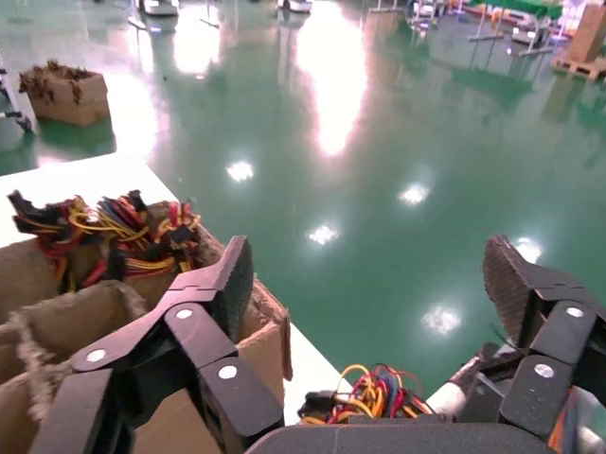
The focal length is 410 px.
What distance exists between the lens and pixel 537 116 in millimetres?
3881

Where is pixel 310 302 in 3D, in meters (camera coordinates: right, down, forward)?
(0.035, 0.336, 1.846)

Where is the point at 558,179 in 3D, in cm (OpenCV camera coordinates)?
(189.4, -35.6, 289.5)

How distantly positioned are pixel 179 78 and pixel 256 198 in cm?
204.6

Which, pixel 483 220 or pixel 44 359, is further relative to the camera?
pixel 483 220

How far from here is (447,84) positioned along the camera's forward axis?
441.2cm

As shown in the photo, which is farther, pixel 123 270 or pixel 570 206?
pixel 570 206

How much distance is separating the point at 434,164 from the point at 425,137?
1.482ft

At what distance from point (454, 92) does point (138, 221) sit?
4.402 meters

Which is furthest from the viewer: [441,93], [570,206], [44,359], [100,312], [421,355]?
[441,93]

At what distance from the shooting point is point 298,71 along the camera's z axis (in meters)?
4.335

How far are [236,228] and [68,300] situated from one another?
5.914ft

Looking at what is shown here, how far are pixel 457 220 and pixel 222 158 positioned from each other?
1569 mm

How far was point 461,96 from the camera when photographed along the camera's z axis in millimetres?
4157

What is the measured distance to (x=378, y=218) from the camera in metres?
2.391

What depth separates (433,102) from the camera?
12.962 ft

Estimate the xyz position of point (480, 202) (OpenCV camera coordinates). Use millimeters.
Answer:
(1156, -157, 2591)

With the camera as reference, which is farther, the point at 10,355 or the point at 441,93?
the point at 441,93

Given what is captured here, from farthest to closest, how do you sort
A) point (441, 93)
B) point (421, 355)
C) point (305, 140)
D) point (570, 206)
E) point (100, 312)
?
1. point (441, 93)
2. point (305, 140)
3. point (570, 206)
4. point (421, 355)
5. point (100, 312)

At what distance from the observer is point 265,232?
2223mm

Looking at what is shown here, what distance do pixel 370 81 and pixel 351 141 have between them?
145.4cm

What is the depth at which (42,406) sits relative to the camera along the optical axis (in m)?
0.345

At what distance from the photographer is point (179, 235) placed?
0.467 meters
